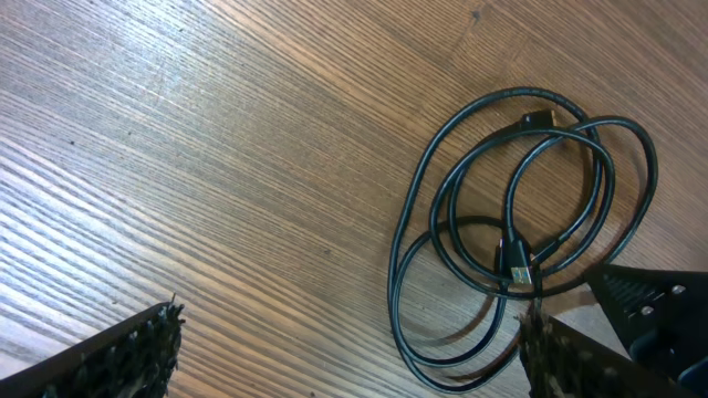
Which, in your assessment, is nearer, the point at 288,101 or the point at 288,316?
the point at 288,101

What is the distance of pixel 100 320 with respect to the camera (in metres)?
0.227

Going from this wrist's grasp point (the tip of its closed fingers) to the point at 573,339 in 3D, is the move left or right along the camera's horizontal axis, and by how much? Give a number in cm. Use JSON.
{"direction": "right", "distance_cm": 4.8}

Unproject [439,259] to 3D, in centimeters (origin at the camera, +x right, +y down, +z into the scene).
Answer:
(6.0, 4.2, 25.5)

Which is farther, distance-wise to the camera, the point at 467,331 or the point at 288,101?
the point at 467,331

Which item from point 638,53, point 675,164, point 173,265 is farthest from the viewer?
point 675,164

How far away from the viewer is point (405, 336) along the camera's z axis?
26.2 centimetres

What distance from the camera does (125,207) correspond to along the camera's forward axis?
0.216 meters

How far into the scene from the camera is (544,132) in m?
0.238

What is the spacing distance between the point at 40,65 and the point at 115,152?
0.190 feet

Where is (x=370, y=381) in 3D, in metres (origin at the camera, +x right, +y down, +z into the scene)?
(0.011, 0.135, 0.265)

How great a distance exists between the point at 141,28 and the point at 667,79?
0.353m

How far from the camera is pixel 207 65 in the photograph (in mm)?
209

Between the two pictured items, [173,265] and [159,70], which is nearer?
[159,70]

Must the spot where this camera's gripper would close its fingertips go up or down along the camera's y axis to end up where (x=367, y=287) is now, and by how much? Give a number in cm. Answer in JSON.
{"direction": "down", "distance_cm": 2.7}

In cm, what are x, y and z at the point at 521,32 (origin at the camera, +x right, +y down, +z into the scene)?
(11.0, -11.1, 23.5)

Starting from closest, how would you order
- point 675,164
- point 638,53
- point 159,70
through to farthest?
1. point 159,70
2. point 638,53
3. point 675,164

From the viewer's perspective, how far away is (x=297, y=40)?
21.5 cm

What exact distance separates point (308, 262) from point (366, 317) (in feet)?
0.195

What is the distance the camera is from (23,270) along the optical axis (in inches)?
8.45

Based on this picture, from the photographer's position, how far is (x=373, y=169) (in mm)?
236

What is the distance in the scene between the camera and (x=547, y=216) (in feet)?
0.860

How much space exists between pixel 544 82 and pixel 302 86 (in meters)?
0.164

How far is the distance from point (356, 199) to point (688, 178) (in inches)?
10.28

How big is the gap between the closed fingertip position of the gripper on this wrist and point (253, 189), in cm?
15.1

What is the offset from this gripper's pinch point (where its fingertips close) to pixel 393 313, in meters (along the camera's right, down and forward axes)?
(0.027, 0.044, 0.152)

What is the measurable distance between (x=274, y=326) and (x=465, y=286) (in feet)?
0.454
